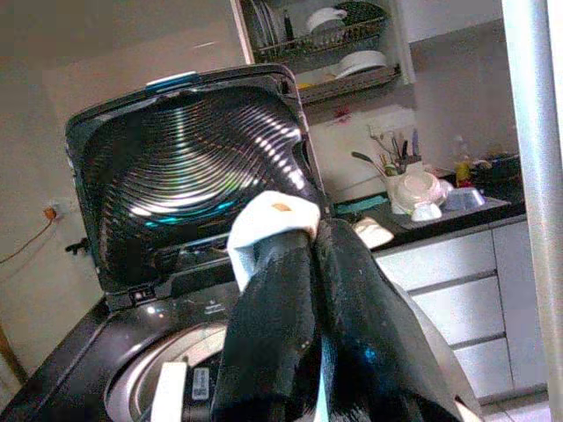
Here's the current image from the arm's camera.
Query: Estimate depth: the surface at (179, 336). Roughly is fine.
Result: 79 cm.
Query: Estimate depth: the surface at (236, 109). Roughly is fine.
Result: 75 cm.
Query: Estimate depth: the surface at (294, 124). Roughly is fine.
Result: 77 cm.
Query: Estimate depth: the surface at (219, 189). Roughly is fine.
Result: 74 cm.
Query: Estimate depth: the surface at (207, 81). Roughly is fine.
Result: 74 cm.
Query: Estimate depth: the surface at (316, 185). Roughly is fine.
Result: 76 cm.
